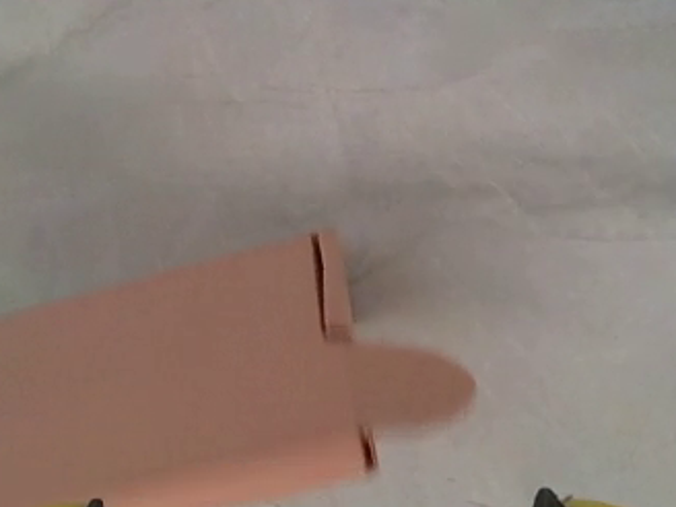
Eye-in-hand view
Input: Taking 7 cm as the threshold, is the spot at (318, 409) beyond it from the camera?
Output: yes
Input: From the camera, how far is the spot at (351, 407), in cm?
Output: 17.3 cm
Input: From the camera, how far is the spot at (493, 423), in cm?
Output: 28.3 cm
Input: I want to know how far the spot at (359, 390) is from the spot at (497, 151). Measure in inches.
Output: 5.8 in
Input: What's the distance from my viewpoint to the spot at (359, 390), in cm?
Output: 17.7 cm
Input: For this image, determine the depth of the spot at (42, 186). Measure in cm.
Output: 37.0 cm
